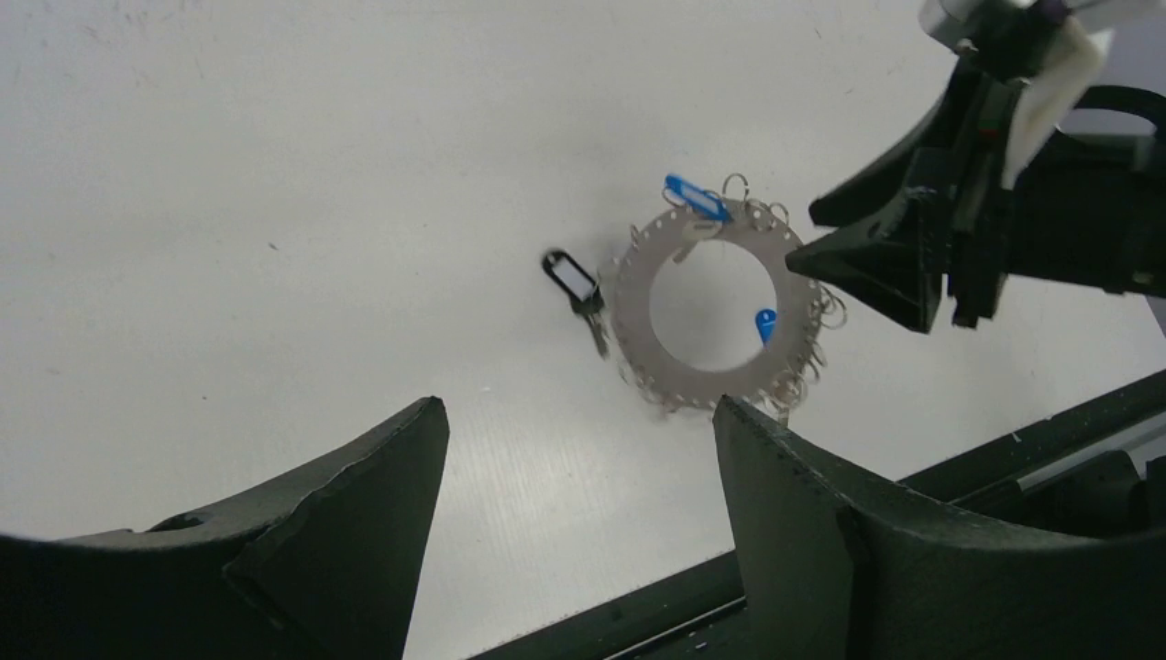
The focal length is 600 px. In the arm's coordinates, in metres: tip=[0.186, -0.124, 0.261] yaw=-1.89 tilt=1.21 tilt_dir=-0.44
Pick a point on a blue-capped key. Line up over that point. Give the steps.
Blue-capped key: at (706, 205)
Spot straight below the gripper: (470, 481)
Error right in the image ≈ 0.120 m
Error up in the image ≈ 0.159 m
Image right, in the arm's axes = (cos(yaw), sin(yaw)) = (cos(-1.89), sin(-1.89)) = (-0.314, -0.949)
Image up, in the arm's axes = (-sin(yaw), cos(yaw)) = (0.949, -0.314)
Move = error right × image right + error up × image up = 0.120 × (-0.314, -0.949) + 0.159 × (0.949, -0.314) = (0.113, -0.164) m
Goal = tip + move = (0.186, -0.124) + (0.113, -0.164) = (0.299, -0.288) m
Distance to move = √(0.113² + (-0.164)²) = 0.199 m
Lined up before moving (within 0.02 m)? 0.199 ≥ 0.02, so no
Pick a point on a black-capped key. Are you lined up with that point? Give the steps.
Black-capped key: at (564, 271)
Spot straight below the gripper: (470, 481)
Error right in the image ≈ 0.057 m
Error up in the image ≈ 0.147 m
Image right, in the arm's axes = (cos(yaw), sin(yaw)) = (cos(-1.89), sin(-1.89)) = (-0.314, -0.949)
Image up, in the arm's axes = (-sin(yaw), cos(yaw)) = (0.949, -0.314)
Move = error right × image right + error up × image up = 0.057 × (-0.314, -0.949) + 0.147 × (0.949, -0.314) = (0.122, -0.100) m
Goal = tip + move = (0.186, -0.124) + (0.122, -0.100) = (0.308, -0.224) m
Distance to move = √(0.122² + (-0.100)²) = 0.158 m
Lined up (within 0.02 m)? 0.158 ≥ 0.02, so no
